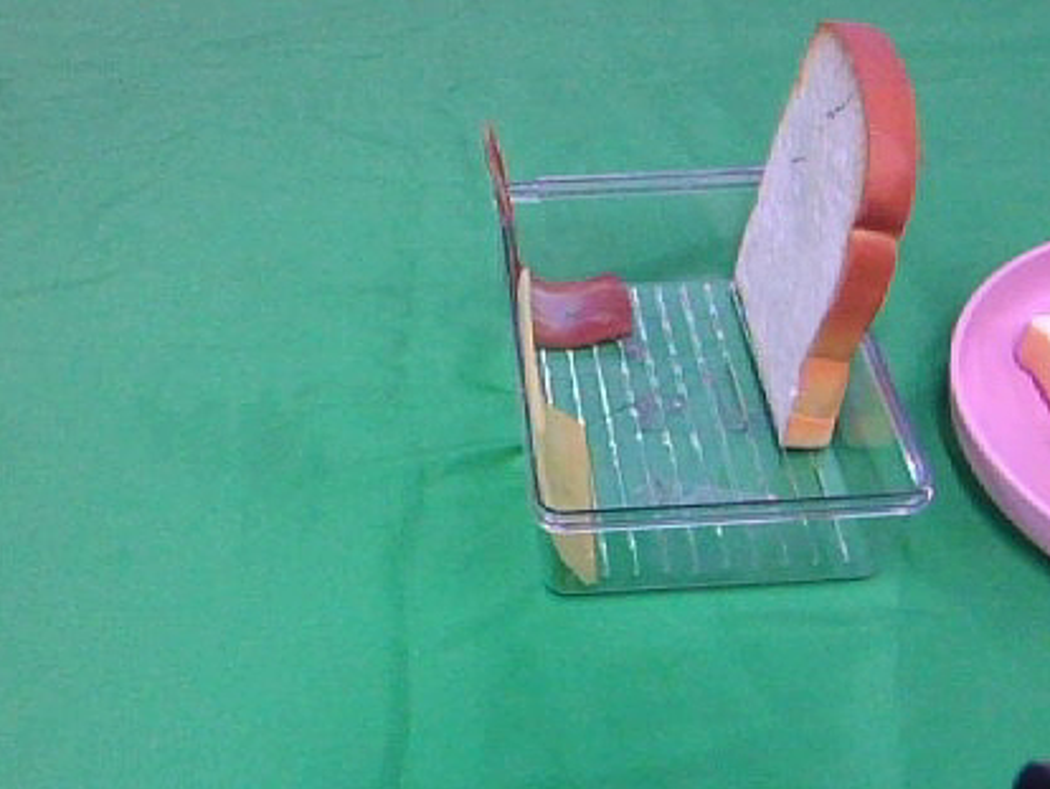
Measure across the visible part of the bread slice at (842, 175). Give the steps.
Actual span: about 13.9 cm
Endpoints: (770, 405), (886, 37)
Span in pixels = sqrt((886 - 770)^2 + (405 - 37)^2) = 386 px
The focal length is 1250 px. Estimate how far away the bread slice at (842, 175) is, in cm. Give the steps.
Depth = focal length * actual span / span in pixels = 1250 * 13.9 / 386 = 45.0 cm
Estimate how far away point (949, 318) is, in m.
0.545
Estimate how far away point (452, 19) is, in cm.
70.8
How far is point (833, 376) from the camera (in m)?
0.458
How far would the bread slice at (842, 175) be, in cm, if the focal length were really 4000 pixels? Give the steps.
Depth = focal length * actual span / span in pixels = 4000 * 13.9 / 386 = 144.0 cm
